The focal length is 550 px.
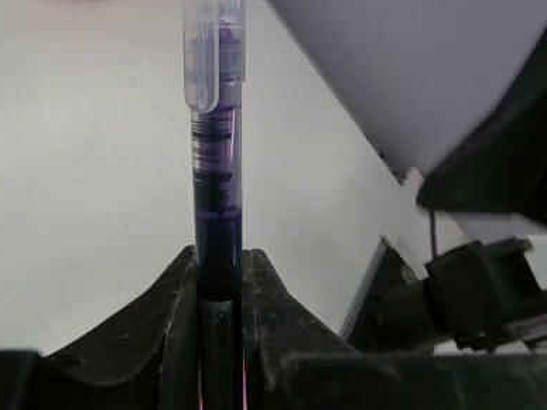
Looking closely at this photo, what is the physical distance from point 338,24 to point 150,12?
12.18 inches

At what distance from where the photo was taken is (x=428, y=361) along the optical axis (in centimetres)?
3.4

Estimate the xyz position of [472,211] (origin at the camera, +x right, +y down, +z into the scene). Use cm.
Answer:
(6.9, 0.2, 19.6)

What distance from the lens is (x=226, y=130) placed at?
0.334ft

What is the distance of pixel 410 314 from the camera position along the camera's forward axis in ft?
1.670

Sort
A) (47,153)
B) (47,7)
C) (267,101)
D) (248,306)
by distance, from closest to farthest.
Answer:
(248,306)
(47,153)
(47,7)
(267,101)

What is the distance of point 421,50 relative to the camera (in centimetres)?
70.9

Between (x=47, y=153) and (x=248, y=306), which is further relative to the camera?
(x=47, y=153)

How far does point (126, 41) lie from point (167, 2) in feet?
0.307

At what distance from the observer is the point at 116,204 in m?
0.377

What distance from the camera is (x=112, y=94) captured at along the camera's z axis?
42.0cm

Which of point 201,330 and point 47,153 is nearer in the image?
point 201,330

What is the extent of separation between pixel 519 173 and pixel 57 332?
250 millimetres

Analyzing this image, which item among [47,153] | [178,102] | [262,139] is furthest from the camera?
[262,139]

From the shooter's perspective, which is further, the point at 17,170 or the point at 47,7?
the point at 47,7

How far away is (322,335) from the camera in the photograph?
8.6 centimetres

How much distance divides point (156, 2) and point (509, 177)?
41.1 cm

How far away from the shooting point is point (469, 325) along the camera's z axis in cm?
45.6

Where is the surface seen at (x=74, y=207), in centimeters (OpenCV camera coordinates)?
(-12.9, 0.1, 35.1)

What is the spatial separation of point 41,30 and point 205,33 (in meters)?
0.354

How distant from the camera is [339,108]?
0.706 meters

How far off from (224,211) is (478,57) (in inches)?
26.09

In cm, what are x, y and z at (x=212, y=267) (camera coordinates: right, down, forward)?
(-1.2, 1.2, 11.0)
